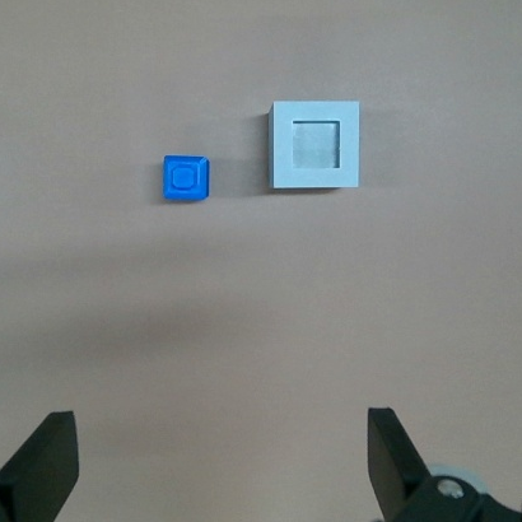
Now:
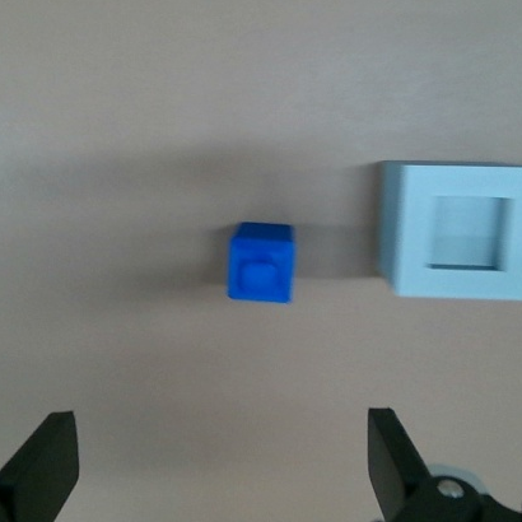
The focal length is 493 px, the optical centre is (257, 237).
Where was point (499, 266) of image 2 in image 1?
[338, 165]
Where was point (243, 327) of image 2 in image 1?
[176, 236]
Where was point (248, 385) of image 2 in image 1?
[182, 280]
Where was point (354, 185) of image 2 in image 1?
[249, 130]
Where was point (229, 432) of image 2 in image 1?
[169, 319]
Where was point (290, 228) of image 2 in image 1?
[207, 160]
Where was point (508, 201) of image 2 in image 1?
[338, 124]
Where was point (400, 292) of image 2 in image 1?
[277, 184]
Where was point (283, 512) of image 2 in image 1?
[212, 381]
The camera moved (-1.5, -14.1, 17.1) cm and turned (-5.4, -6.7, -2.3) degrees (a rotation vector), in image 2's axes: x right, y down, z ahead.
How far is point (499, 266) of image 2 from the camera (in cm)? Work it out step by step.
Same point in image 1: (338, 165)
Lens distortion: small
Corrected for the turn = (338, 165) rotated by (5.4, 6.7, 2.3) degrees = (405, 119)
Shift in y = 119 - 266 = -147 px
Pixels from centre = 119 - 237 = -118 px
Depth = (focal length × move down - pixels from centre × move ahead) / shift = (493 × (-14.1) - (-118) × 17.1) / (-147) = (-6951.3 - (-2017.8)) / (-147) = -4933.5 / (-147) = 33.6 cm
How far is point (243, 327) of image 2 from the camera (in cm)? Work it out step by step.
Same point in image 1: (176, 236)
Lens distortion: small
Corrected for the turn = (176, 236) rotated by (5.4, 6.7, 2.3) degrees = (235, 188)
Shift in y = 188 - 327 = -139 px
Pixels from centre = 188 - 237 = -49 px
Depth = (focal length × move down - pixels from centre × move ahead) / shift = (493 × (-14.1) - (-49) × 17.1) / (-139) = (-6951.3 - (-837.9)) / (-139) = -6113.4 / (-139) = 44.0 cm
